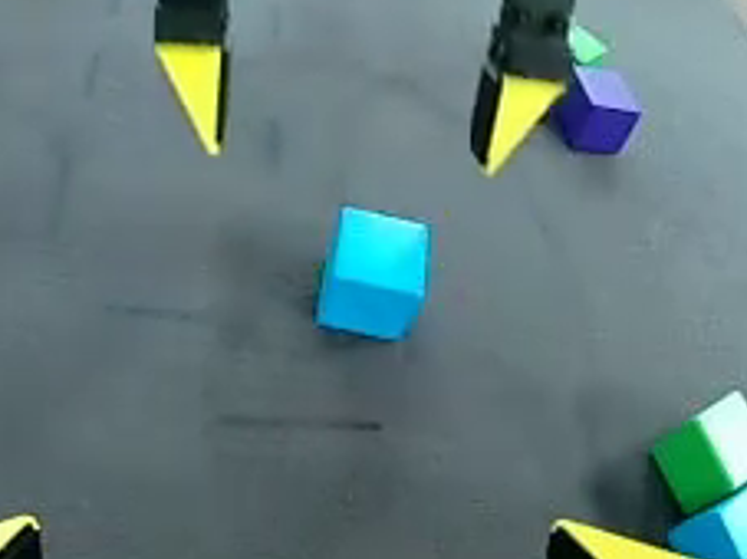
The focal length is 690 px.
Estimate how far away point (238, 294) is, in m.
0.244
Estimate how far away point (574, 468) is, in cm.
22.2
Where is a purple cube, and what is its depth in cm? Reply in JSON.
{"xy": [600, 113], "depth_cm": 29.8}
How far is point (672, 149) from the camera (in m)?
0.335
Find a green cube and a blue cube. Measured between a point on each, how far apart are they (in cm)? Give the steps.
Green cube: pixel (715, 452), depth ≈ 20.1 cm
Blue cube: pixel (373, 287), depth ≈ 21.8 cm
Difference in the image plane ≈ 13.2 cm
Depth difference = 21.8 − 20.1 = 1.7 cm
Distance = √(difference in the image plane² + depth difference²) = √(13.2² + 1.7²) = 13.3 cm
